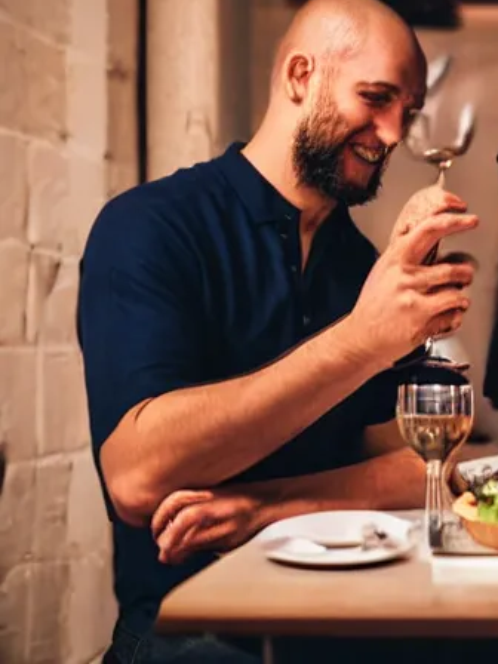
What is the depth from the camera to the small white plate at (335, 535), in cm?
115.5
